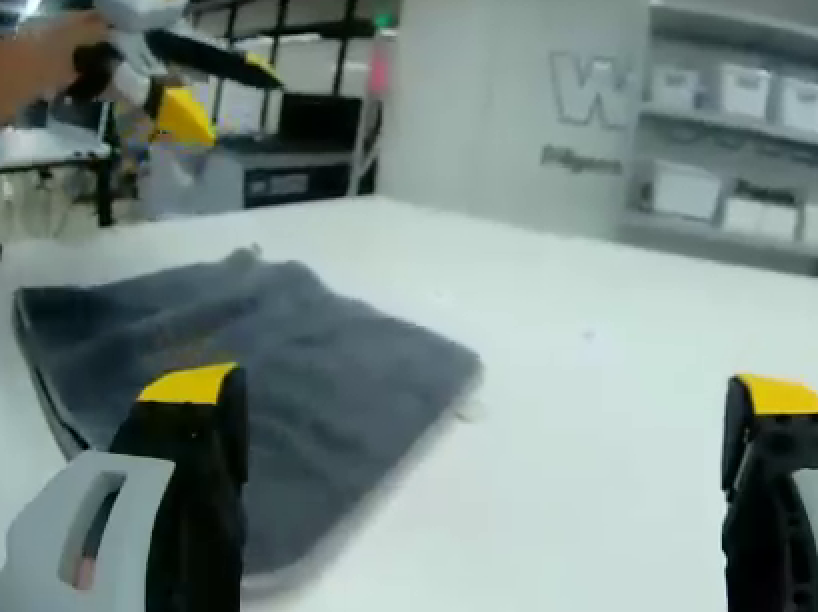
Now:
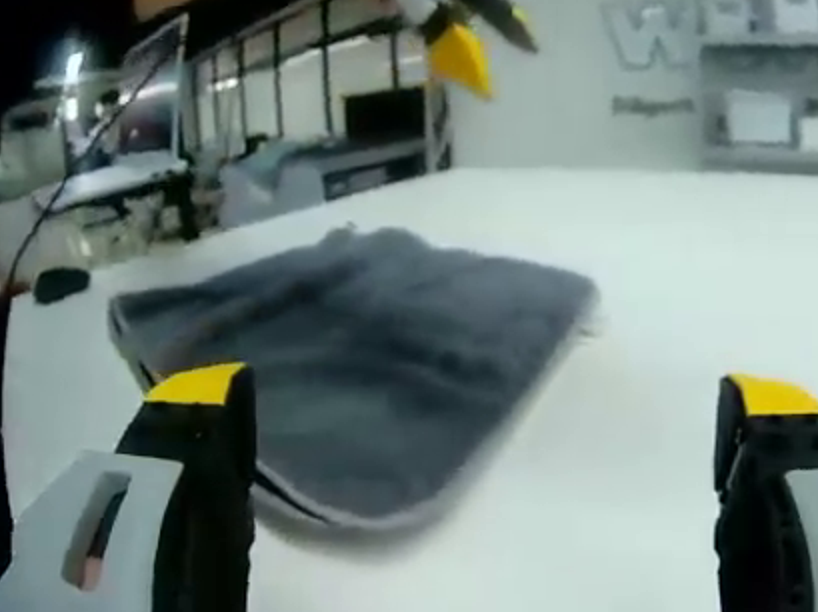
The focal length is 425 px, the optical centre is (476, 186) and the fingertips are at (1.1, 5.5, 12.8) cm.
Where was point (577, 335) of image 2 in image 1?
[451, 418]
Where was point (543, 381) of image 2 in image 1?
[410, 463]
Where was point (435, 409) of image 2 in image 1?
[302, 474]
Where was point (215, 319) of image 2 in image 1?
[111, 335]
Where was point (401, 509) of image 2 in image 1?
[263, 570]
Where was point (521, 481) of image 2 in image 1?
[375, 559]
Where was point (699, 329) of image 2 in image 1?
[579, 416]
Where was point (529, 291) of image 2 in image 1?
[412, 362]
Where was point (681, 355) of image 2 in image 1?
[558, 443]
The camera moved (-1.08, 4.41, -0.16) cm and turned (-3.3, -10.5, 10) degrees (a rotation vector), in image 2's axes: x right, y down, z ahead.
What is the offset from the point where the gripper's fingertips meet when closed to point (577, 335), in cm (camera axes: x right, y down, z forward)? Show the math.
In image 1: (451, 418)
Lens distortion: too large to triangulate
Depth by eye ≈ 29.0 cm
Right of the camera ≈ 7.3 cm
Down from the camera ≈ 10.8 cm
Offset = (right, down, depth) - fingertips = (7.3, 10.8, 29.0) - (1.1, 5.5, 12.8) = (6.2, 5.3, 16.2) cm
Between the fingers? no
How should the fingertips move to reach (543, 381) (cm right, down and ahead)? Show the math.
In image 1: (410, 463)
Lens distortion: too large to triangulate
Depth by eye ≈ 23.7 cm
Right of the camera ≈ 4.0 cm
Down from the camera ≈ 11.9 cm
Offset = (right, down, depth) - fingertips = (4.0, 11.9, 23.7) - (1.1, 5.5, 12.8) = (2.9, 6.4, 10.9) cm
Between the fingers? no
